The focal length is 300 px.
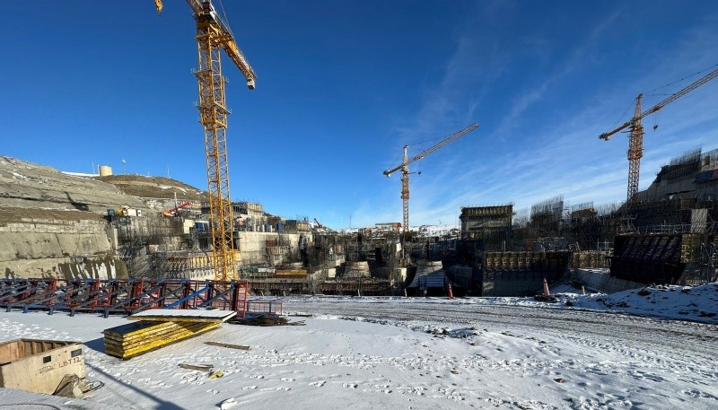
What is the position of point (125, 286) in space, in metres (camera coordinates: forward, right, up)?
(12.86, -10.10, -3.53)

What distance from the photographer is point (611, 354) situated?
7781mm

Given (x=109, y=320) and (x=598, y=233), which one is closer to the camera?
(x=109, y=320)

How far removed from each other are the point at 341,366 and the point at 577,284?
20157mm

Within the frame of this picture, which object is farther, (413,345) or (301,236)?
(301,236)

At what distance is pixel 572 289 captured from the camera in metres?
19.8

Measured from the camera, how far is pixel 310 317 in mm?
12828

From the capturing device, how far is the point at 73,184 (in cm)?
4388

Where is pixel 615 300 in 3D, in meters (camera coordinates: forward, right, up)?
(13.57, 11.68, -4.34)

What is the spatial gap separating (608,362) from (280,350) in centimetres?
810

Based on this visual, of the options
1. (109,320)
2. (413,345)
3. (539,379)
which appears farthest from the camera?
(109,320)

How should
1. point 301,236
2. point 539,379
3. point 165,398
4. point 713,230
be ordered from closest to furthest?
1. point 165,398
2. point 539,379
3. point 713,230
4. point 301,236

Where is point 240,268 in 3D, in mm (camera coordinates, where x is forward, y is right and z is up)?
(32000, -12690, -6852)

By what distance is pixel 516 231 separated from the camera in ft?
115

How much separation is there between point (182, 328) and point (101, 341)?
2117mm

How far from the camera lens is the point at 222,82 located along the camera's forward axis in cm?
2762

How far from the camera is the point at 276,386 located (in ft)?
18.5

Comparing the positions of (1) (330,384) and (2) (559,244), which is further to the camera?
(2) (559,244)

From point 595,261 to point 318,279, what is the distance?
2212 centimetres

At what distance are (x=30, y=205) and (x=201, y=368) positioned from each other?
40368 millimetres

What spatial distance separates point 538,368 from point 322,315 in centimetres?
893

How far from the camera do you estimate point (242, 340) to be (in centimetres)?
845

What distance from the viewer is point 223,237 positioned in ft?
90.1
